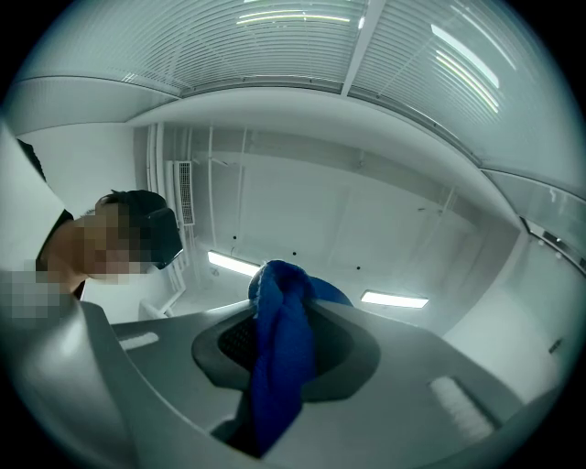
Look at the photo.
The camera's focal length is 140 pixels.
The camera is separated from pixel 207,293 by 255 centimetres.
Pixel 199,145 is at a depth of 170 centimetres.
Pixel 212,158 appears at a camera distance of 178 centimetres.
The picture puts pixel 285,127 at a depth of 136 centimetres.
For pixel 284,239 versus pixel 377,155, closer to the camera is pixel 377,155.
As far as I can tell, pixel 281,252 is 225 centimetres from the camera.
